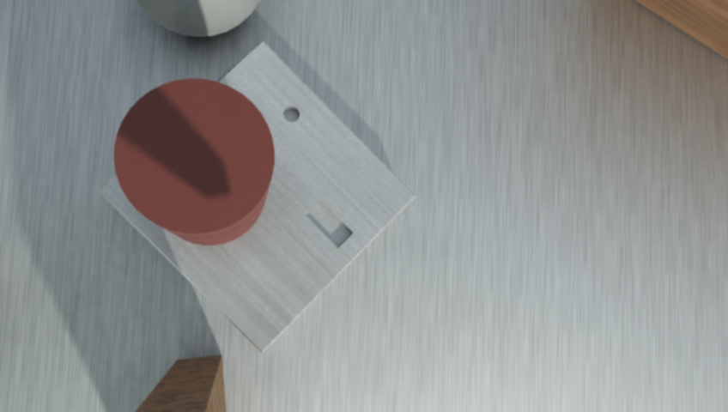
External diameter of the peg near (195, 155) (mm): 31
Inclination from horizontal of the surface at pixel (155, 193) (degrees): 0
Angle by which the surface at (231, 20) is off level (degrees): 84
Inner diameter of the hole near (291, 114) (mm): 5
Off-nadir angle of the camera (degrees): 11
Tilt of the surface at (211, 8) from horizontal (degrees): 62
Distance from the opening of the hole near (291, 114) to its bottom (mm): 5
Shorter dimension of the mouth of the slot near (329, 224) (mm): 6
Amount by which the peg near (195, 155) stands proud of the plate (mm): 57
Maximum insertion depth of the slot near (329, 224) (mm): 3
